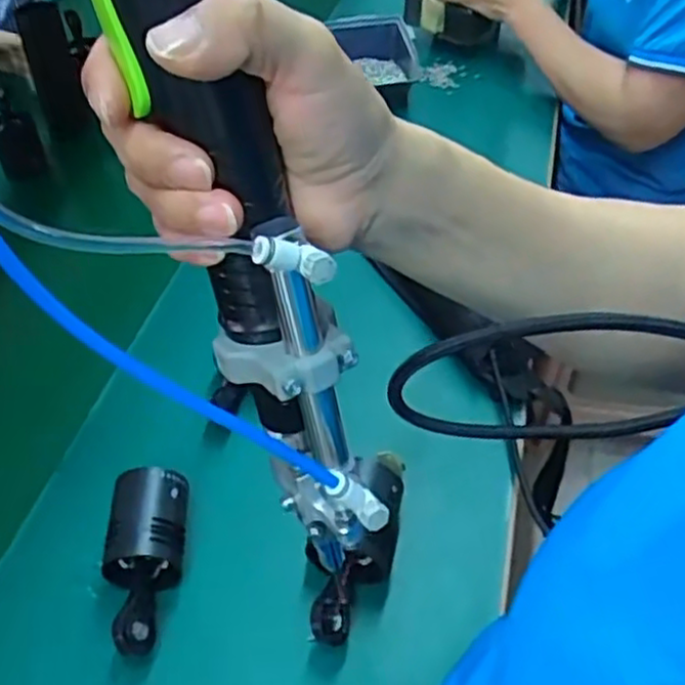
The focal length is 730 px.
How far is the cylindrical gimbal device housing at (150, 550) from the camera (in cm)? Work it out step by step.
Edges: (154, 467), (132, 656)
Actual span ≈ 12.9 cm
Span in pixels = √((154 - 132)² + (656 - 467)²) = 190 px
Distance from the camera = focal length · actual span / span in pixels = 730 · 12.9 / 190 = 49.6 cm
